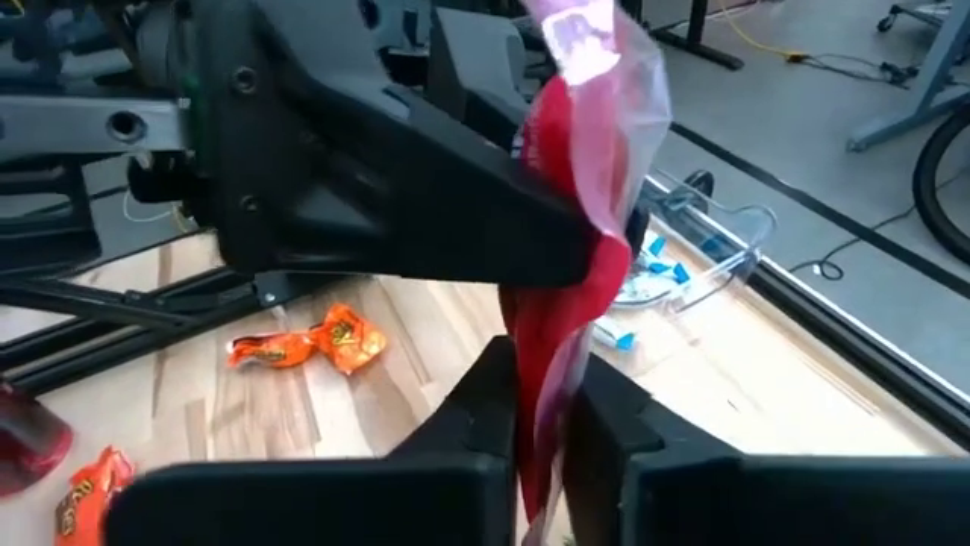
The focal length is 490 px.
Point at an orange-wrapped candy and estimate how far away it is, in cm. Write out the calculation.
Location: (352, 342)
Opposite edges: (328, 357), (365, 320)
Apparent size = sqrt((365 - 328)^2 + (357 - 320)^2) = 52 px
Physical size: about 4.5 cm
Distance from the camera = focal length * physical size / apparent size = 490 * 4.5 / 52 = 42.4 cm
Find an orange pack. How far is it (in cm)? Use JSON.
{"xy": [106, 476], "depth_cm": 35.9}
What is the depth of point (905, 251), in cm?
165.3
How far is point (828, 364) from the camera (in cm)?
39.8
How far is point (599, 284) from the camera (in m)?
0.073
